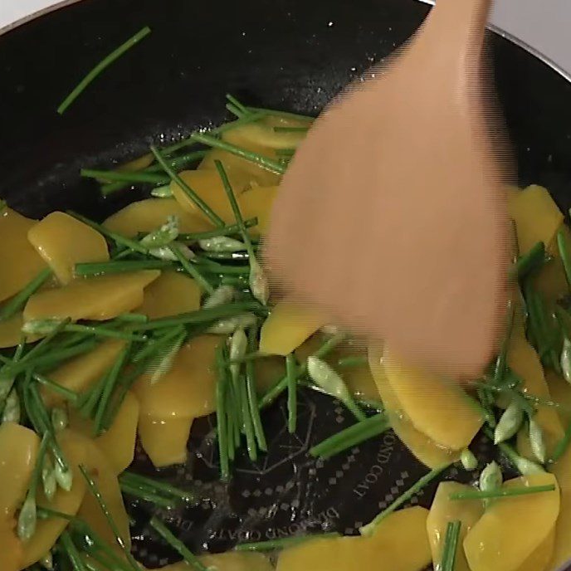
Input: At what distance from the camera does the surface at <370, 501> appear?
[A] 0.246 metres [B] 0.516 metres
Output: [B]
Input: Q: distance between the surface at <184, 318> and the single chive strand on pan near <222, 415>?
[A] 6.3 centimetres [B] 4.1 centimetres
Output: [B]
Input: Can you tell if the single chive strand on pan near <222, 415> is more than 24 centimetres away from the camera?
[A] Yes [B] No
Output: [A]
